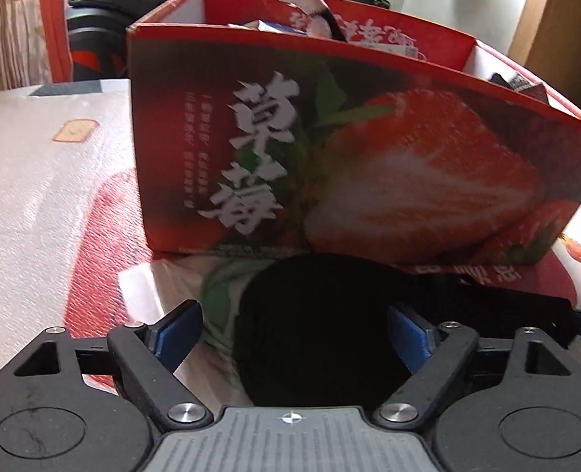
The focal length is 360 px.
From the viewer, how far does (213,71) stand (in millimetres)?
132

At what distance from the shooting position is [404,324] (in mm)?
111

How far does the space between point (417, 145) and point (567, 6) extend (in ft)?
2.138

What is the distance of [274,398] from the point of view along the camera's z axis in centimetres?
13.1

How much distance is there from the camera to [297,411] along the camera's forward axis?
2.30 inches

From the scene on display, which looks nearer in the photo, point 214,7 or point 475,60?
point 214,7

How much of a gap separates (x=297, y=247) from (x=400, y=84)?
0.352 ft

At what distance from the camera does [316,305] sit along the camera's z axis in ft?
0.528

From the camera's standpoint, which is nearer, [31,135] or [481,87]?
[481,87]

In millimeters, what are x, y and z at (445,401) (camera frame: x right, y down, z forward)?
(32, 35, 65)

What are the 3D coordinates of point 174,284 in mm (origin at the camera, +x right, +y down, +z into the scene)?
(-63, 27, 188)

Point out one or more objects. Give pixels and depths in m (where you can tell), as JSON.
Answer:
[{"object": "red strawberry-print box", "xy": [396, 167], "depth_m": 0.171}, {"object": "clear plastic bag", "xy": [183, 282]}]

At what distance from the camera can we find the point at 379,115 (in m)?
0.150

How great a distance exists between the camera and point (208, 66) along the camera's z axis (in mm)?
130

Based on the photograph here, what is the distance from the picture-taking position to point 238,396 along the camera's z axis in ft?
0.443

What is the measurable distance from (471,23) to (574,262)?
67.2 cm

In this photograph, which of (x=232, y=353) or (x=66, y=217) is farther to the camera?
(x=66, y=217)

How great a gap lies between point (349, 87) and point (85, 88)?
37.5 centimetres
